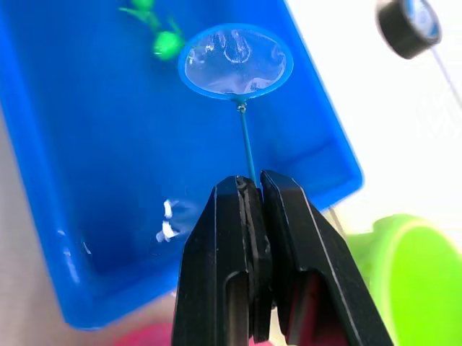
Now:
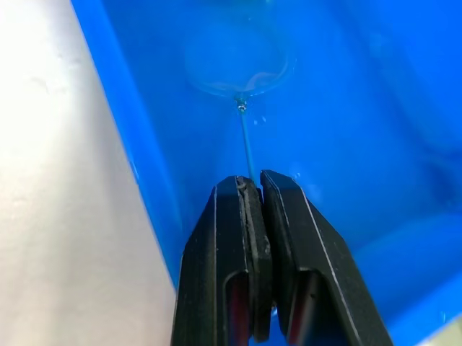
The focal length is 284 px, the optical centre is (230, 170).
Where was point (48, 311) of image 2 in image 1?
out of view
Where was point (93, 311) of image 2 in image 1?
out of view
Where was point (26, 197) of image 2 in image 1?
out of view
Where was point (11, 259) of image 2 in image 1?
out of view
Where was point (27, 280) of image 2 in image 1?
out of view
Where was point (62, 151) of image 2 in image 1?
out of view
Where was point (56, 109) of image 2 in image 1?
out of view
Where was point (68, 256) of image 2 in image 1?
out of view
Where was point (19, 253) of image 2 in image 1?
out of view
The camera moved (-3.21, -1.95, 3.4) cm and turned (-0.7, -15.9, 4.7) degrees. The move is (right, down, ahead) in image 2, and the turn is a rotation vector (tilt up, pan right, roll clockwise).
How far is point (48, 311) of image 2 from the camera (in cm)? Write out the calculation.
Same point in image 1: out of view, so can't triangulate
Depth by eye ≈ 14.1 cm
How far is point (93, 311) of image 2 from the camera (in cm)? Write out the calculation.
Same point in image 1: out of view, so can't triangulate
Depth by eye ≈ 14.4 cm
